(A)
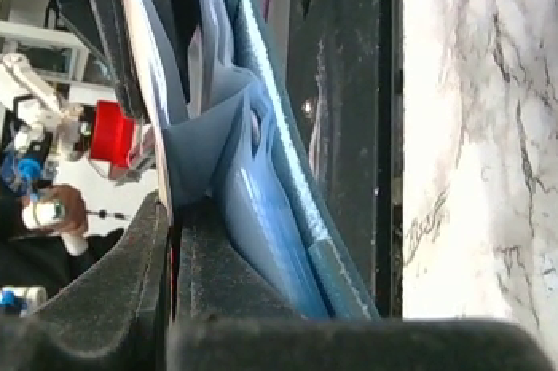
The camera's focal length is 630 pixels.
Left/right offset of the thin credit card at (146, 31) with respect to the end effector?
Left by 0.8 centimetres
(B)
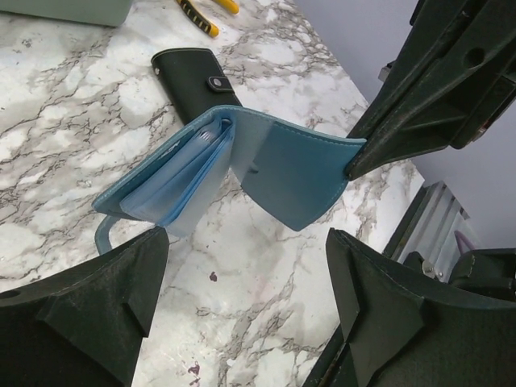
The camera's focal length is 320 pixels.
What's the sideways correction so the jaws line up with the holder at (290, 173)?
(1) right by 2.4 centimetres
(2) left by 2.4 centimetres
(1)
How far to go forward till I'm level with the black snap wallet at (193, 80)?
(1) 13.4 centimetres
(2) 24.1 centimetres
(2)
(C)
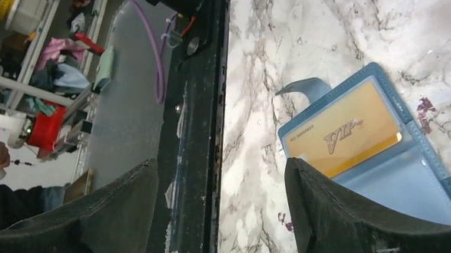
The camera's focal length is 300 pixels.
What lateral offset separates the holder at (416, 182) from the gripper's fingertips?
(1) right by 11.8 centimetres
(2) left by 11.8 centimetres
(1)
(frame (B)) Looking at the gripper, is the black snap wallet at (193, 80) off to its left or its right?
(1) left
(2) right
(1)
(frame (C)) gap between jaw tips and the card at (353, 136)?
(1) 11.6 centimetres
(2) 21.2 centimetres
(1)
